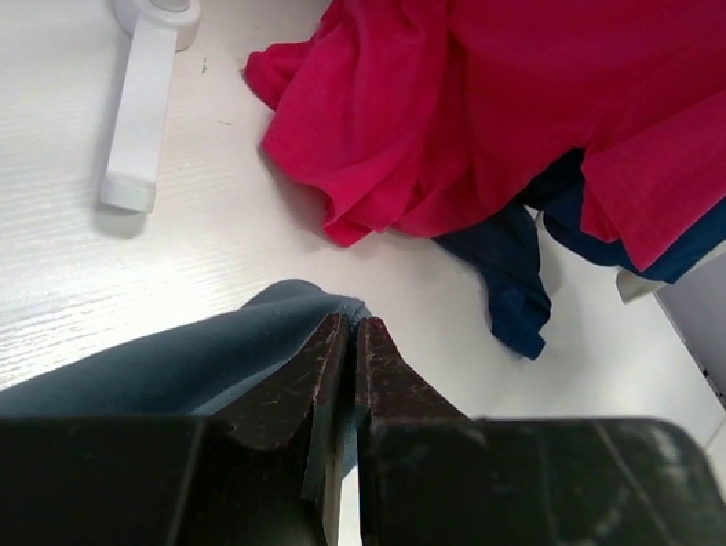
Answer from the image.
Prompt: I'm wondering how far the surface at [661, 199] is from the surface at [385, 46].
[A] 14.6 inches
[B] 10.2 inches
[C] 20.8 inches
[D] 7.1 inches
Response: [B]

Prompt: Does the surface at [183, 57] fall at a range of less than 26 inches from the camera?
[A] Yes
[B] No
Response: [A]

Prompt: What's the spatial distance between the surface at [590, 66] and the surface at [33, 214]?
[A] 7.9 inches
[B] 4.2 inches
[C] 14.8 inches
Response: [C]

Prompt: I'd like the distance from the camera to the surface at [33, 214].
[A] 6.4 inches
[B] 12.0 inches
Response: [B]

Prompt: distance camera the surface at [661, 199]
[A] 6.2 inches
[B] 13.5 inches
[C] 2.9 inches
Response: [B]

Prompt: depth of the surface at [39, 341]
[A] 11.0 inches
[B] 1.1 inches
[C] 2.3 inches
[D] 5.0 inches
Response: [A]

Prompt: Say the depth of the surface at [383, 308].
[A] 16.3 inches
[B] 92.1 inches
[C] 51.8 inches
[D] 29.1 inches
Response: [A]

